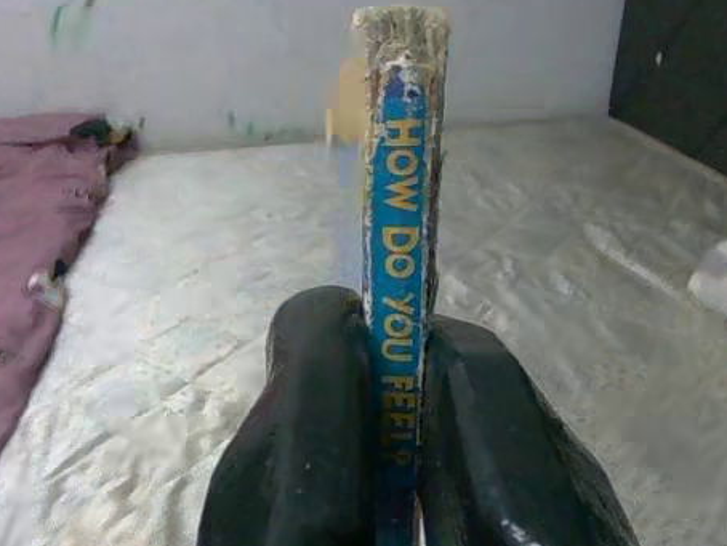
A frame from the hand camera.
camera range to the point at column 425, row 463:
8 centimeters.
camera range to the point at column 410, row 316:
9 centimeters.
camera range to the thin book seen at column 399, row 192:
8 centimeters.
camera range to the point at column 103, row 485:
58 centimeters.
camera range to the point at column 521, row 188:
116 centimeters.
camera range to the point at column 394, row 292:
9 centimeters.
